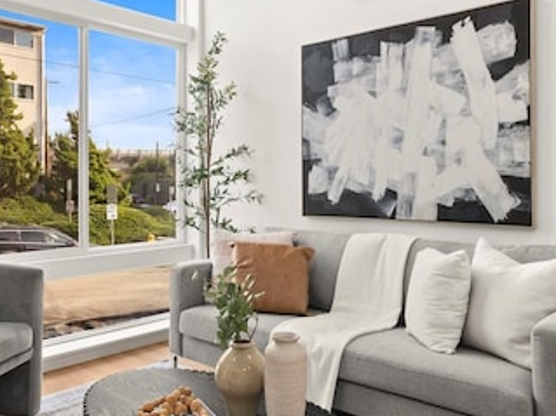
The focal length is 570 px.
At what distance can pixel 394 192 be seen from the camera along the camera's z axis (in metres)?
3.20

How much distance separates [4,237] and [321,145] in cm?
199

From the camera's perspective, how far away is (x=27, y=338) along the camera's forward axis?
2.57 metres

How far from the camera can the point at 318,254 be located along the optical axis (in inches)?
126

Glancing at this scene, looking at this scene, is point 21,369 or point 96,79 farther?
point 96,79

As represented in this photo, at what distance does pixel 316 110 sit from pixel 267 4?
0.90 meters

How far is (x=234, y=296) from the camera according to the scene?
5.83ft

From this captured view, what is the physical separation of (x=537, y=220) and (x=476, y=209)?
0.28m

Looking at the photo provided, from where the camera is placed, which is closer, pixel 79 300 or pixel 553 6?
pixel 553 6

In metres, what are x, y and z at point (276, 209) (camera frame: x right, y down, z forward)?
(-0.02, 0.01, 3.84)

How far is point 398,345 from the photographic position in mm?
2379

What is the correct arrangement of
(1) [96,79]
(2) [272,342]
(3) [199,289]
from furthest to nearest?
(1) [96,79], (3) [199,289], (2) [272,342]

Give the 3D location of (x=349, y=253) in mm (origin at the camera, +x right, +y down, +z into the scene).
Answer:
(369, 236, 3032)

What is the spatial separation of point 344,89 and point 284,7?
0.80 metres

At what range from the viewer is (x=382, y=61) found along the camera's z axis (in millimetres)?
3225

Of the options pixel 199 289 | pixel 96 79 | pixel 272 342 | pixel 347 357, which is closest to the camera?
pixel 272 342

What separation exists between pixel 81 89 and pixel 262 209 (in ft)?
4.74

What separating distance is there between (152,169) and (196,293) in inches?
52.3

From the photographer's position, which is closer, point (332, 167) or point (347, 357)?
point (347, 357)

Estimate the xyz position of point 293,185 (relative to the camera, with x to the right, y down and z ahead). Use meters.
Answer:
(0.10, -0.15, 3.74)

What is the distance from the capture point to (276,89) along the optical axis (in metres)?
3.82

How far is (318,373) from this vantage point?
2.45 m

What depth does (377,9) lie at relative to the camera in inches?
129
